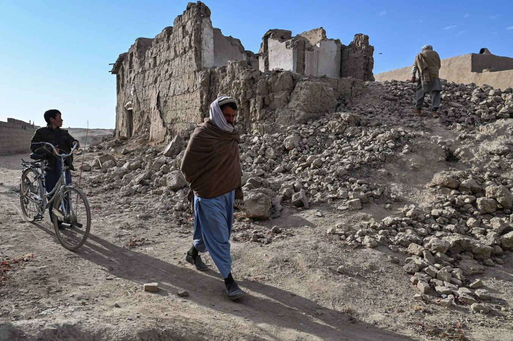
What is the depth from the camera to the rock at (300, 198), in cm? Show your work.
Opposite edges: (301, 189), (301, 206)
Real size across the view ≈ 21.8 cm
Size in pixels = 206 - 189 = 17 px
Focal length ≈ 340 px
Distance = focal length · real size / size in pixels = 340 · 21.8 / 17 = 436.0 cm
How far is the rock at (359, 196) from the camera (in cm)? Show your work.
Opposite edges: (348, 193), (367, 199)
Real size across the view ≈ 23.9 cm
Size in pixels = √((367 - 348)² + (199 - 193)²) = 20 px
Distance = focal length · real size / size in pixels = 340 · 23.9 / 20 = 406.3 cm
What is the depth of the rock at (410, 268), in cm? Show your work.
Opposite edges: (405, 271), (417, 264)
Real size across the view ≈ 12.5 cm
Size in pixels = √((417 - 405)² + (271 - 264)²) = 14 px
Distance = focal length · real size / size in pixels = 340 · 12.5 / 14 = 303.6 cm
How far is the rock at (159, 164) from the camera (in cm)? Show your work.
Opposite edges: (162, 157), (153, 170)
Real size across the view ≈ 29.3 cm
Size in pixels = √((162 - 153)² + (170 - 157)²) = 16 px
Distance = focal length · real size / size in pixels = 340 · 29.3 / 16 = 622.6 cm
